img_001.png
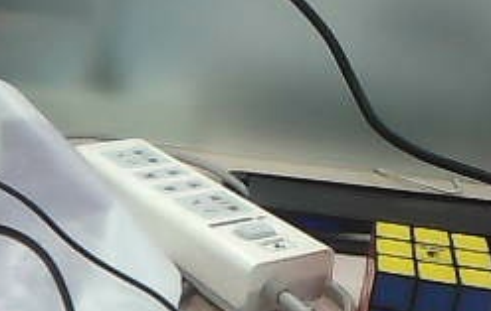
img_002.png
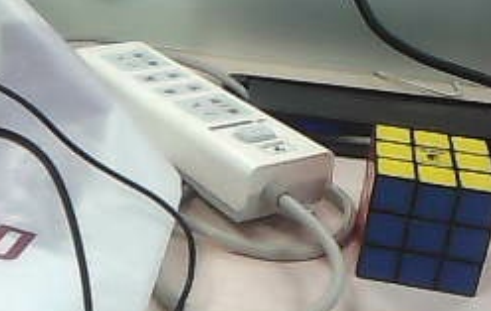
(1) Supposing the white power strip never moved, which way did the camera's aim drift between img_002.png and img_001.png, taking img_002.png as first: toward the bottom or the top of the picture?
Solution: the top
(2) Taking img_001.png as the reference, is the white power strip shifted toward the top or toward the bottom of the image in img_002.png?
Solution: toward the top
